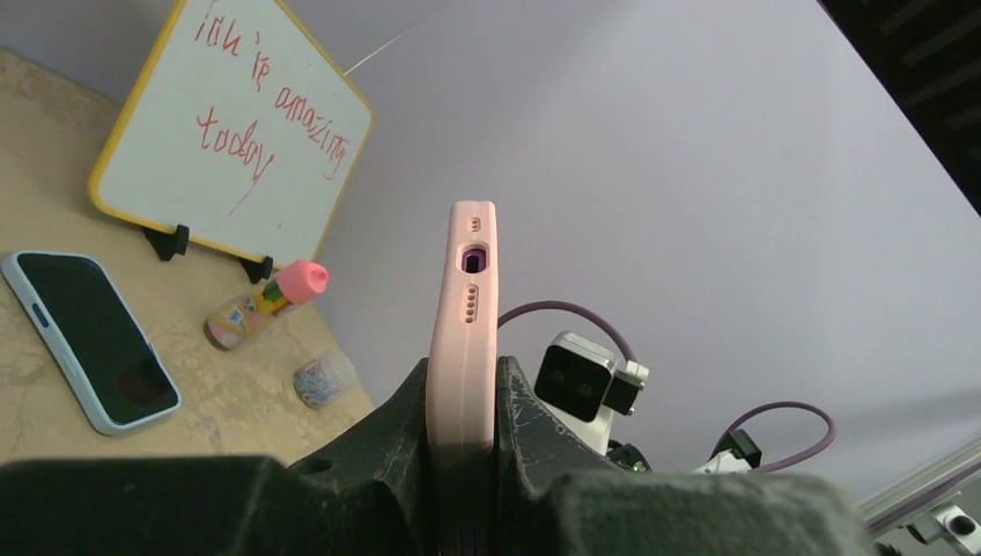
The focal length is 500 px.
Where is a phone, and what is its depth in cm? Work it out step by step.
Position in the image: (124, 388)
Edge pixels: (43, 252), (144, 423)
Size in the image = √((144 - 43)² + (423 - 252)²) = 199 px
Physical size ≈ 15.1 cm
Depth = focal length · physical size / size in the image = 500 · 15.1 / 199 = 37.9 cm
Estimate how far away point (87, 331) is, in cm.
36.7
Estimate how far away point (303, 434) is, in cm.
56.5
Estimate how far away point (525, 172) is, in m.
0.799
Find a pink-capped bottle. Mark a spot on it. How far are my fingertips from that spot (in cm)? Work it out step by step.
Where the fingertips would meet: at (471, 367), depth ≈ 14.8 cm
Pink-capped bottle: at (243, 317), depth ≈ 50.2 cm
Forward = object depth - fingertip depth = 50.2 - 14.8 = 35.4 cm
Right of the fingertips ≈ -25.1 cm
Down from the fingertips ≈ 1.1 cm
Straight-line distance = √(forward² + right² + down²) = √(35.4² + (-25.1)² + 1.1²) = 43.4 cm
